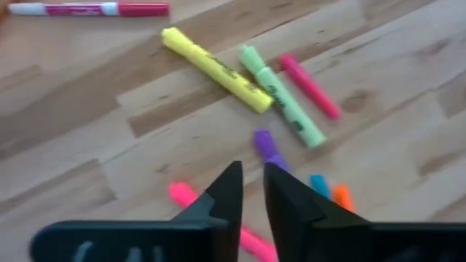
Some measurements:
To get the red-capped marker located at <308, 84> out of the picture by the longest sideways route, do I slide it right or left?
left
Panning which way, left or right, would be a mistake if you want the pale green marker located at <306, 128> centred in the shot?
left
